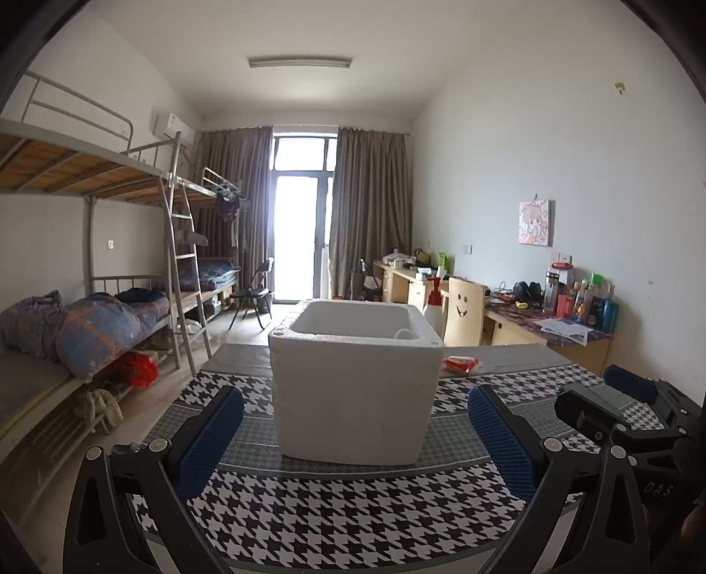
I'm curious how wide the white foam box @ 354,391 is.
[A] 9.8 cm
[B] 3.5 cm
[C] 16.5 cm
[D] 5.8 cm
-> C
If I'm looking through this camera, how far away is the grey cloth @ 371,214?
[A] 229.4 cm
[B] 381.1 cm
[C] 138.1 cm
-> B
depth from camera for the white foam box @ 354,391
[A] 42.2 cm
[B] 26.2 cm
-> B
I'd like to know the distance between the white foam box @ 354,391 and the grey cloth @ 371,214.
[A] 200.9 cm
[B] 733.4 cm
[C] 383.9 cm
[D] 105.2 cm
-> C
